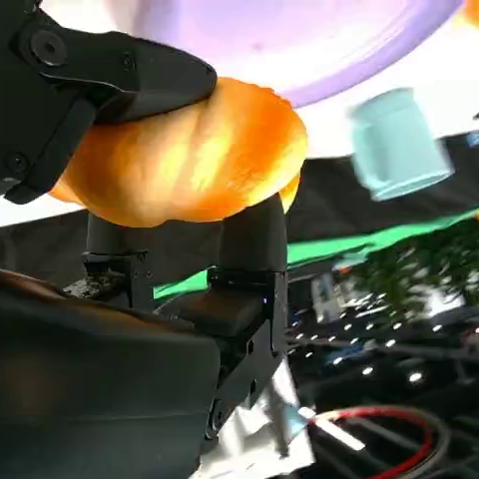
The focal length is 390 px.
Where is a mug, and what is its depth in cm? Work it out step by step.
Pixel: (400, 160)
Opposite edges: (353, 166), (429, 128)
Size in pixels = sqrt((429 - 353)^2 + (166 - 128)^2) = 85 px
Physical size ≈ 8.1 cm
Depth = focal length * physical size / size in pixels = 390 * 8.1 / 85 = 37.2 cm
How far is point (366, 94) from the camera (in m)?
0.382
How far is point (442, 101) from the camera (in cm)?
45.5
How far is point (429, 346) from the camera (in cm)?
449.5
